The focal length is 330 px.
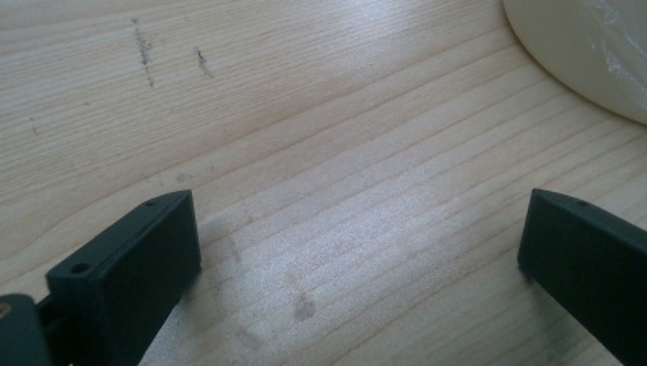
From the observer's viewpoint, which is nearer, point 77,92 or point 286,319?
point 286,319

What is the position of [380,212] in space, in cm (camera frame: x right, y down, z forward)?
(2.3, 1.2, 13.4)

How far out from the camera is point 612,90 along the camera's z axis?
0.159 m

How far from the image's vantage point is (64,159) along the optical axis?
0.141 m

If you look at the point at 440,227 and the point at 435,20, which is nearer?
the point at 440,227

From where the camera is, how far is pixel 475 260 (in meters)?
0.128

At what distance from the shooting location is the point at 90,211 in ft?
0.432

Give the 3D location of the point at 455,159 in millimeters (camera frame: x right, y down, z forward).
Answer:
(58, -11, 145)

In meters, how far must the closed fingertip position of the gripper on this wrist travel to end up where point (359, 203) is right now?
0.023

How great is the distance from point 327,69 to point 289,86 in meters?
0.021

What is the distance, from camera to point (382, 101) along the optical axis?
157mm

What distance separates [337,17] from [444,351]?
0.545 ft

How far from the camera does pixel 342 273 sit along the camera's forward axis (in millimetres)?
124

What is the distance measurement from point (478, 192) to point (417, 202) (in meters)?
0.027

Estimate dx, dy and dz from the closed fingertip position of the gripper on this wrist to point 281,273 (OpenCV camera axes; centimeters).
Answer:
(-2.5, 2.6, 1.0)

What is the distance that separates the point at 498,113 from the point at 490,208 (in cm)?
4.9

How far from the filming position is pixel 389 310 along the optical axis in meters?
0.120

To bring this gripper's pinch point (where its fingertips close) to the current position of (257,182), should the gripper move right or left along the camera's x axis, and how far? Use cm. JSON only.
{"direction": "left", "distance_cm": 3.7}

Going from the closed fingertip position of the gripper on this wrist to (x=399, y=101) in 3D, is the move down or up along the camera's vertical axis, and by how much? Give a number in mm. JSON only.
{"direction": "up", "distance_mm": 46}

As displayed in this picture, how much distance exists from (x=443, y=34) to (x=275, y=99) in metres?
0.098

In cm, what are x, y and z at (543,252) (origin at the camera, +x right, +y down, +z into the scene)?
(6.0, 1.9, 9.0)

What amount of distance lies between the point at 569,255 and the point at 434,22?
14.4 centimetres

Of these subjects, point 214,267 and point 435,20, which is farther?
point 435,20

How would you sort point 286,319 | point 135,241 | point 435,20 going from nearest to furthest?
1. point 135,241
2. point 286,319
3. point 435,20

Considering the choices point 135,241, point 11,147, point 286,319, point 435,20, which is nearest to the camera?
point 135,241

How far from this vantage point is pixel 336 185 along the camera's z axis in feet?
0.456

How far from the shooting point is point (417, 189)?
0.139 metres
